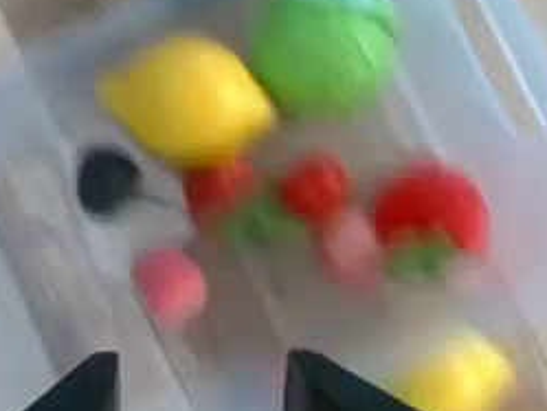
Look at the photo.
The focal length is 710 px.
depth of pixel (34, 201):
27.6 cm
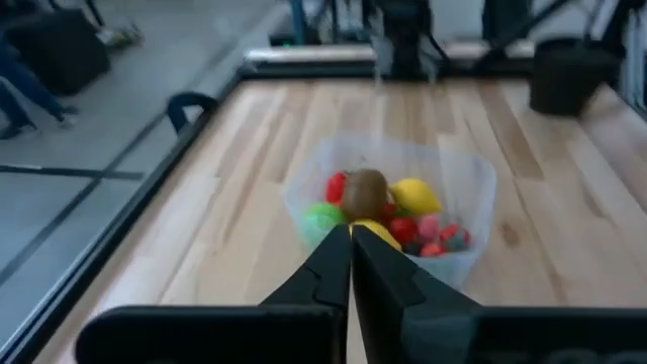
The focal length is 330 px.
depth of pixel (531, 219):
39.3 cm
